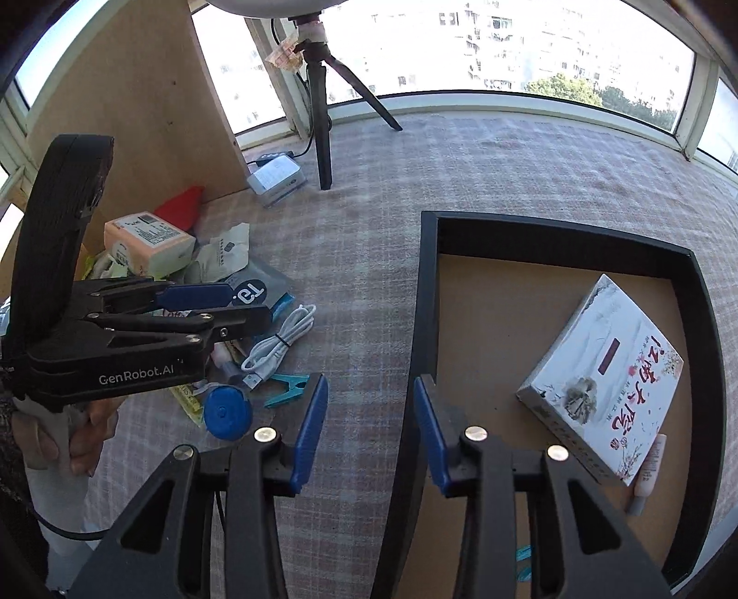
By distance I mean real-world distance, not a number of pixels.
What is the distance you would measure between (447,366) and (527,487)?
14.7cm

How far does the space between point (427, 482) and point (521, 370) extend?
0.109m

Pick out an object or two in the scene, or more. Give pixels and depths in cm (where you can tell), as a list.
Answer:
- pale tube [648,474]
- white box [604,382]: 14.0 cm
- black rectangular tray [426,295]: 18.6 cm

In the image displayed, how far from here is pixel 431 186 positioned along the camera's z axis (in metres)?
0.297

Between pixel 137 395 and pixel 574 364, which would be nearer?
pixel 574 364

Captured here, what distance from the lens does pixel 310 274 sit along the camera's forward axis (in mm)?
273

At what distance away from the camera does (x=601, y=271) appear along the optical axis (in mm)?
211

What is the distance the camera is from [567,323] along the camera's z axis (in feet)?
0.640

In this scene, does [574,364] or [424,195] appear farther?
[424,195]

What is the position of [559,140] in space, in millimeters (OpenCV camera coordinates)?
(293, -258, 310)

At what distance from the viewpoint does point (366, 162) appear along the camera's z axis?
339 millimetres

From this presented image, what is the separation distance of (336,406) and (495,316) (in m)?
0.146

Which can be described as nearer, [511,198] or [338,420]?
[338,420]

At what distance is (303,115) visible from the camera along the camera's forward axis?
371mm

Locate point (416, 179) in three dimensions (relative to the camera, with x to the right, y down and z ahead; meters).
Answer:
(0.055, -0.150, 0.307)

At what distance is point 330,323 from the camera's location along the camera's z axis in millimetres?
245

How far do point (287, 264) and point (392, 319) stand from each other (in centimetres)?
12.7

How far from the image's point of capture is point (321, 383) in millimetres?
108
